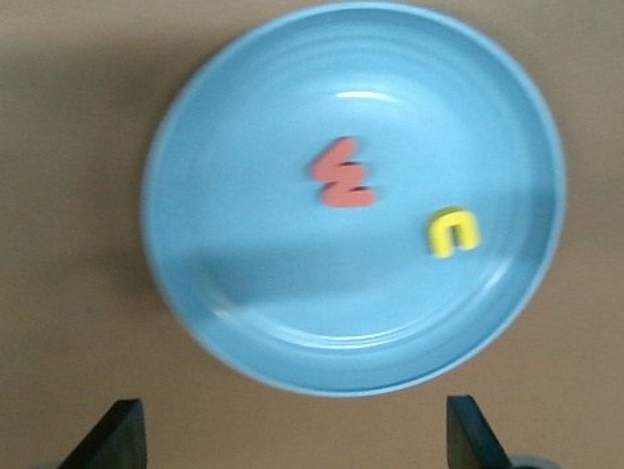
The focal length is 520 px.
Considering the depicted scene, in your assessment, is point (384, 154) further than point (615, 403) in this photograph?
No

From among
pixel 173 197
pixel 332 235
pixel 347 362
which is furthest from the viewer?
pixel 347 362

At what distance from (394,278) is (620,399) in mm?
183

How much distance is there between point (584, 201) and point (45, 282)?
0.29 metres

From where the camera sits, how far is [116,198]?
0.25m

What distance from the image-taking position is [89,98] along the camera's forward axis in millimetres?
235

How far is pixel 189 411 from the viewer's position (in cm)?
30.8

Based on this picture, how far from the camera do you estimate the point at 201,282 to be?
26.0 cm

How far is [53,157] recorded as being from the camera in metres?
0.24

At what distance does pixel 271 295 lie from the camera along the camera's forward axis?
27.5 centimetres

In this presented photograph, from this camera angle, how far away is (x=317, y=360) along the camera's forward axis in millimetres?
285

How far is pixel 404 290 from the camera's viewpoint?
0.28 m

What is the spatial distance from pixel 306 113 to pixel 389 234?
76 mm

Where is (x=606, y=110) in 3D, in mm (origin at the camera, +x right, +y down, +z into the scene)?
(149, -62, 251)

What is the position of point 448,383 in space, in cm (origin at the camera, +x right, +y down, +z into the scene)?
(8.3, 9.0, 31.2)

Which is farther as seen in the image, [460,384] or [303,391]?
[460,384]

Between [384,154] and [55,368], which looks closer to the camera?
[384,154]

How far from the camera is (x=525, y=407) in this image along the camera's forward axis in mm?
324

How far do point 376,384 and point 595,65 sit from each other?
7.79 inches

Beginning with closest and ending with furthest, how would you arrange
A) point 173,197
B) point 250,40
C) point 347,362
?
point 250,40
point 173,197
point 347,362

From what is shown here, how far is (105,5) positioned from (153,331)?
0.541 feet

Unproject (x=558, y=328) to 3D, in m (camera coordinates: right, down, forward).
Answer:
(0.147, 0.056, 0.302)

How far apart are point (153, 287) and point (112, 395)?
0.247 ft
